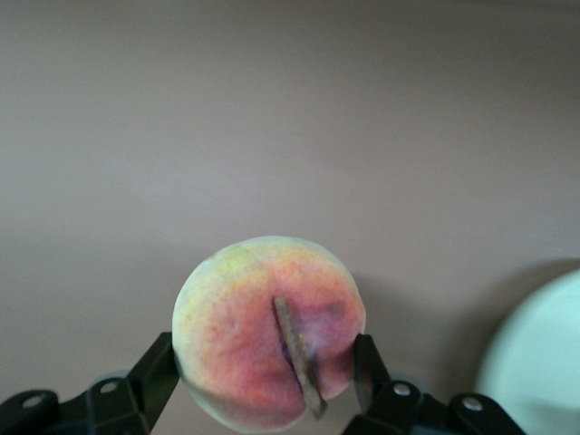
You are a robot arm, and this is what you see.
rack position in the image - No rack visible
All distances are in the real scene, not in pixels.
line length point (x=559, y=278) to point (x=369, y=203) - 0.15 m
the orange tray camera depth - Orange tray not found
distance to the mint plate near (x=544, y=362) minus distance to point (x=299, y=350) - 0.12 m
dist point (x=32, y=120) to point (x=261, y=230) - 0.23 m
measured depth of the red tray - Not found
